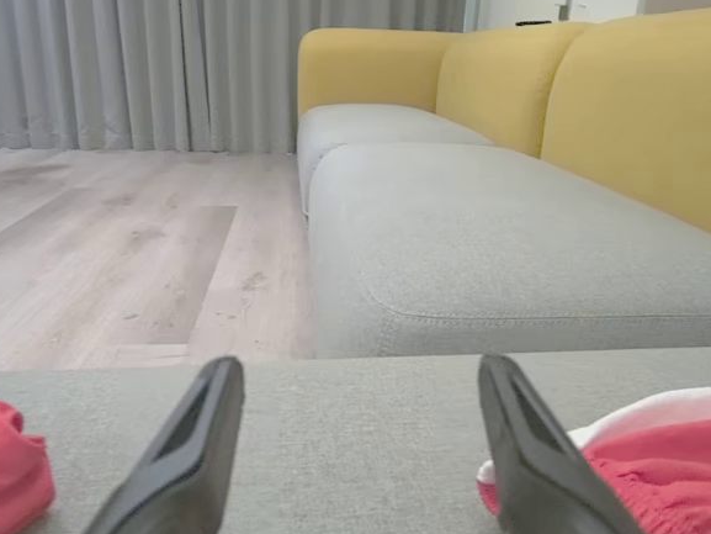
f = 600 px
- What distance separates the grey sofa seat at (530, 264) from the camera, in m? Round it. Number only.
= 0.7
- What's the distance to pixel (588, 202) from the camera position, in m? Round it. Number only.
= 0.9
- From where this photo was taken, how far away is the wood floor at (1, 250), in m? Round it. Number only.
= 1.7
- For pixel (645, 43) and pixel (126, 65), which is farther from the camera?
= pixel (126, 65)
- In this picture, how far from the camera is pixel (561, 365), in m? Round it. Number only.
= 0.4
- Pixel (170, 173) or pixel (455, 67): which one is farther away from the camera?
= pixel (170, 173)
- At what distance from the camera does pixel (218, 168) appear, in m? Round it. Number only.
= 3.0
